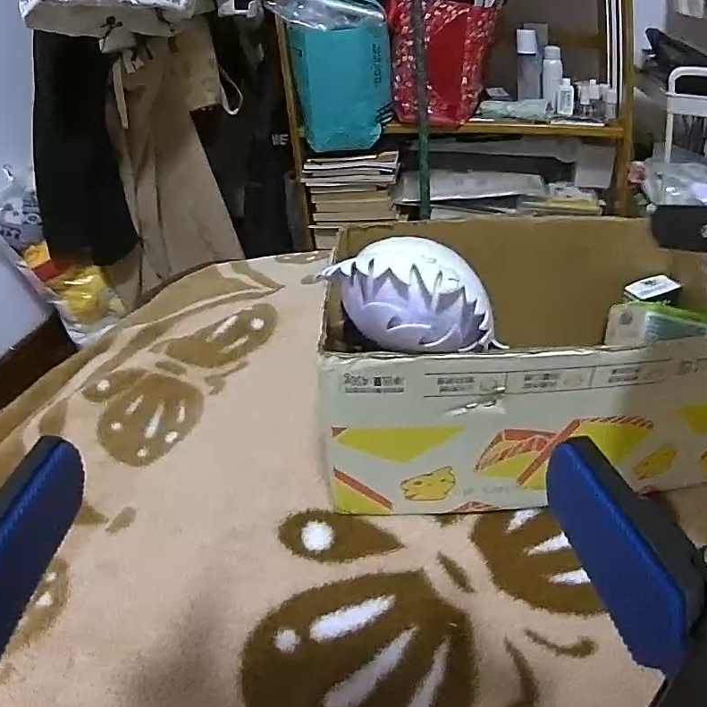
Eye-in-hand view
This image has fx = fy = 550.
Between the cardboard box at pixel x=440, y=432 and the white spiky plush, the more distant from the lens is the cardboard box.
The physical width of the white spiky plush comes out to 59mm.
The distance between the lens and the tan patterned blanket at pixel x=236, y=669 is 210mm.
